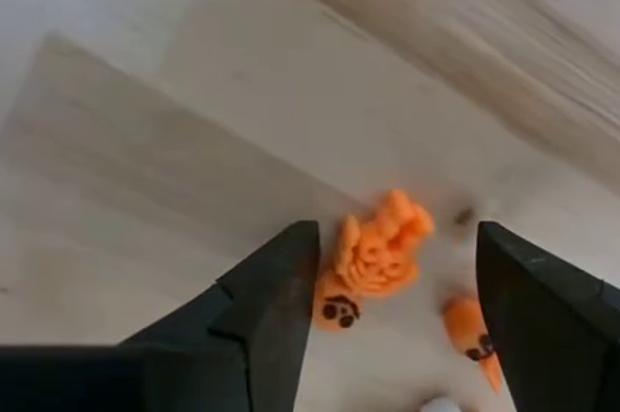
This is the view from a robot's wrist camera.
Right now, the orange trinket at (372, 256) is 0.4 inches from the gripper tips.
